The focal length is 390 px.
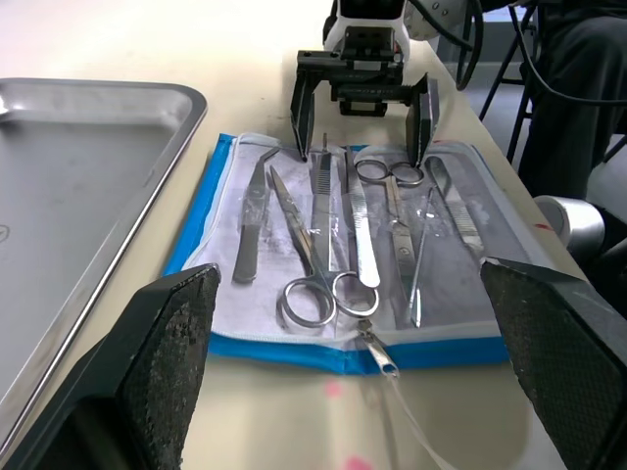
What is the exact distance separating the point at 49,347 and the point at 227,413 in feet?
0.254

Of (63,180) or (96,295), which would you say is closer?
(96,295)

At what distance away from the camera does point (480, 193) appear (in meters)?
0.232

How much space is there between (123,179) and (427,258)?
0.196 m

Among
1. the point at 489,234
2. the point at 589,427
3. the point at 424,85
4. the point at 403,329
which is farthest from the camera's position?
the point at 424,85

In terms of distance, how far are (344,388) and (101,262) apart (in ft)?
0.425

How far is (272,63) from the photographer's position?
0.395 meters

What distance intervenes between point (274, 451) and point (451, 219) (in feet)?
0.486

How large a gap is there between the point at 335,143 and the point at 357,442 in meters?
0.199

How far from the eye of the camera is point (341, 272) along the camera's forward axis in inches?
7.14

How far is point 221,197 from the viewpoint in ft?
0.720

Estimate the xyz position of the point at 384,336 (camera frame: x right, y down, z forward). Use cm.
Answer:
(2.9, 4.2, 16.0)

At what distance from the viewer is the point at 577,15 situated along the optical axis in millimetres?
1030

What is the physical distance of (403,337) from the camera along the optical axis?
0.526ft

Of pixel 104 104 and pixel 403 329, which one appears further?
pixel 104 104

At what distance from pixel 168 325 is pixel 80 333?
11.9 cm

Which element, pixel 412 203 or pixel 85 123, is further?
pixel 85 123

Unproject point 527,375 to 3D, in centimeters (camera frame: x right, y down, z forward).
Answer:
(4.6, 3.0, 8.2)

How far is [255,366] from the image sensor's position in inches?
6.22

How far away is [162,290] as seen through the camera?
75mm

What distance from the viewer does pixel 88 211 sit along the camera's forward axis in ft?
0.742

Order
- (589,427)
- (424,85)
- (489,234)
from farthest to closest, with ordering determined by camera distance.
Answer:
(424,85) > (489,234) > (589,427)

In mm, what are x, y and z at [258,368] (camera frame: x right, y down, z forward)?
(-23, 55, 158)
